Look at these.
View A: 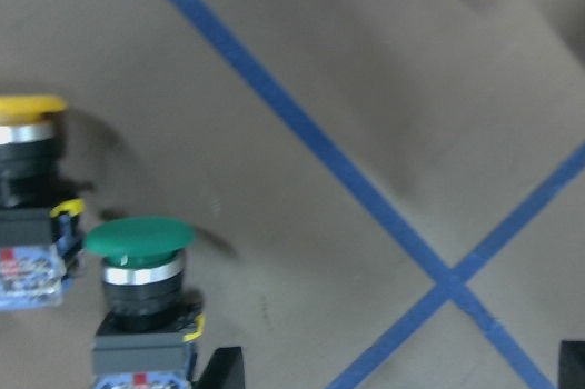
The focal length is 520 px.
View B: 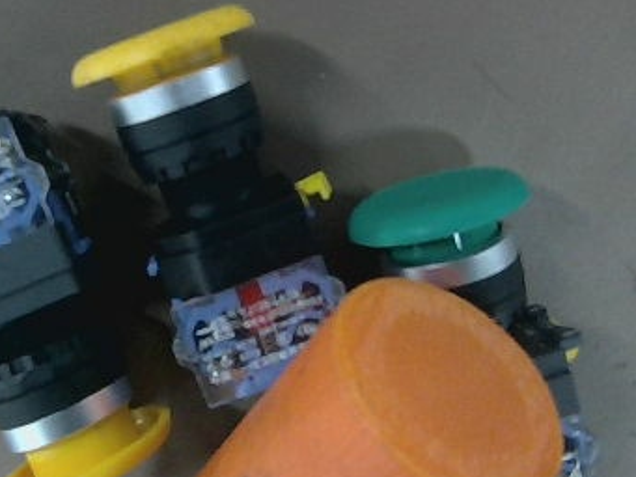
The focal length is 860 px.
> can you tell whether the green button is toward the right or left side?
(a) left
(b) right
(b) right
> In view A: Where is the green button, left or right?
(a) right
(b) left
(b) left
